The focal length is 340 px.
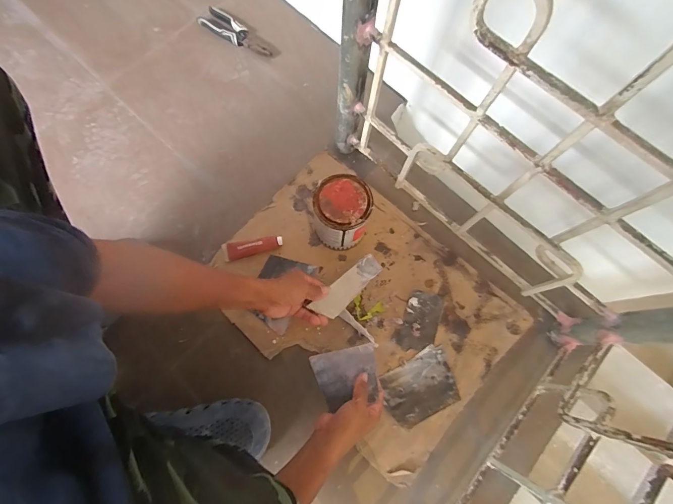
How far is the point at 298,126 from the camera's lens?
2.518 feet

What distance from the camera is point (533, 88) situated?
1.892 feet

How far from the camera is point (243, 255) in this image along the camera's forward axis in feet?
2.21

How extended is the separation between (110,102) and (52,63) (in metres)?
0.20

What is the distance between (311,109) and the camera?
786 mm

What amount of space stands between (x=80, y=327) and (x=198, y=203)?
48.2 cm

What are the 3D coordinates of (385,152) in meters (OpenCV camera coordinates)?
(0.111, -0.224, 0.761)

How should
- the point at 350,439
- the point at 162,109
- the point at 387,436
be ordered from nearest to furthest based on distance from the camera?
the point at 350,439
the point at 387,436
the point at 162,109

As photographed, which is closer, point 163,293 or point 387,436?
point 163,293

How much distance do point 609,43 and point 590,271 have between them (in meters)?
0.48

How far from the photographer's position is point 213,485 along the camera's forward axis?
0.814 feet

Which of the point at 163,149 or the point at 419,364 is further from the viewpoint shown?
the point at 163,149

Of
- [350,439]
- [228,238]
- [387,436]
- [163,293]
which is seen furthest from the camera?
[228,238]

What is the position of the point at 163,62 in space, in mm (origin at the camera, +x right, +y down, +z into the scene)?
(-419, -461, 820)

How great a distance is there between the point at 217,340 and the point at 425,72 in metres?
0.58

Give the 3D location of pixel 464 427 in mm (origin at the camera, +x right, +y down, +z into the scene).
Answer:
(235, 323, 621)

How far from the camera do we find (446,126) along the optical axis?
0.78 m

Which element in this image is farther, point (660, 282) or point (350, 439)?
point (660, 282)

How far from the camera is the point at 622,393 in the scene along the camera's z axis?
3.860ft

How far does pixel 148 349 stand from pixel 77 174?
0.43m

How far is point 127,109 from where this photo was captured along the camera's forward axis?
0.79m

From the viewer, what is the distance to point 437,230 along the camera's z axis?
710 millimetres

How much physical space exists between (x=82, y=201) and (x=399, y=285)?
2.292ft
